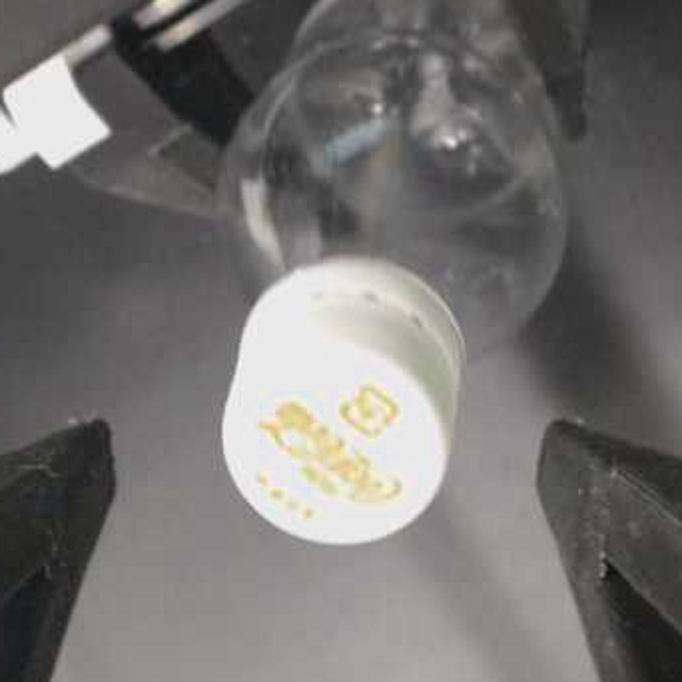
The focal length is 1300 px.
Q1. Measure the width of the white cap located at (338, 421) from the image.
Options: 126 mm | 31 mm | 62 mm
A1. 31 mm

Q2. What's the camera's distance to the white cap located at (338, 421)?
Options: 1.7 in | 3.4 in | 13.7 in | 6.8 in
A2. 6.8 in

